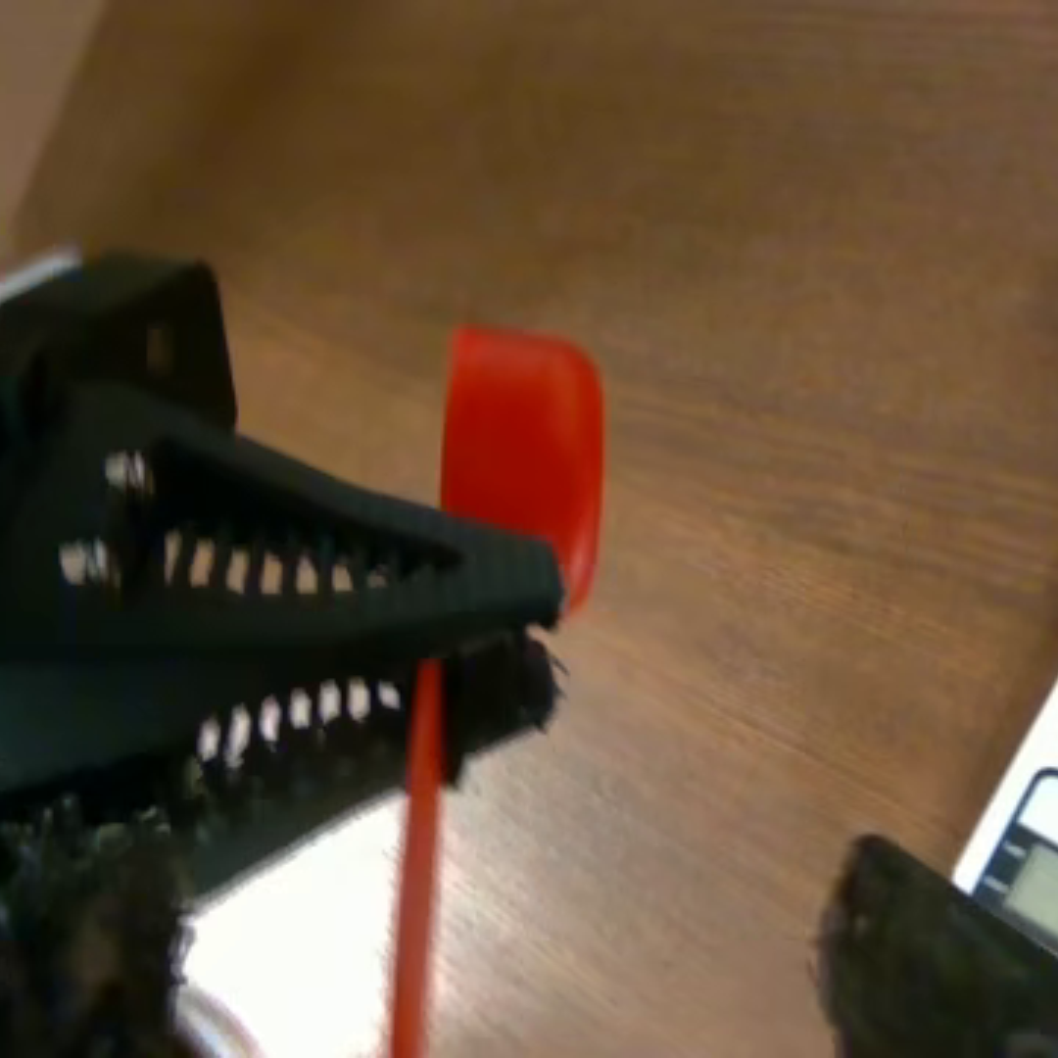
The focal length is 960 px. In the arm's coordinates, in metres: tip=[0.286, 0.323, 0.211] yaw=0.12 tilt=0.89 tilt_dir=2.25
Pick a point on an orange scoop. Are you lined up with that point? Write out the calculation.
Orange scoop: at (518, 483)
Going straight down, the gripper lands at: (948, 836)
Gap right in the image ≈ -0.027 m
Gap up in the image ≈ 0.059 m
Image right, in the arm's axes = (cos(yaw), sin(yaw)) = (cos(0.12), sin(0.12)) = (0.993, 0.120)
Image up, in the arm's axes = (-sin(yaw), cos(yaw)) = (-0.120, 0.993)
Move = gap right · image right + gap up · image up = -0.027 · (0.993, 0.120) + 0.059 · (-0.120, 0.993) = (-0.034, 0.055) m
Target = tip + move = (0.286, 0.323) + (-0.034, 0.055) = (0.252, 0.378) m
Length of the move = √((-0.034)² + 0.055²) = 0.065 m
Lined up (within 0.02 m)? 0.065 ≥ 0.02, so no
